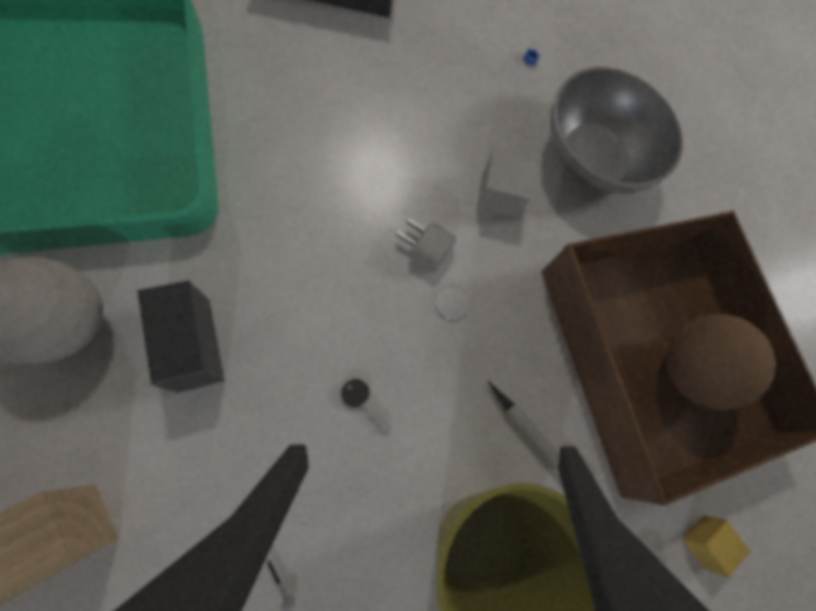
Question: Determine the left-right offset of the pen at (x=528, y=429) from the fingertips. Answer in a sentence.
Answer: The lateral shift required before the jaws line up with the pen at (x=528, y=429) is 52 mm to the right.

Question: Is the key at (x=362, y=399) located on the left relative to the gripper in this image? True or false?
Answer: true

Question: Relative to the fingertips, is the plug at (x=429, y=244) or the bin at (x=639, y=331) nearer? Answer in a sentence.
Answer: Out of the plug at (x=429, y=244) and the bin at (x=639, y=331), the TCP is closer to the plug.

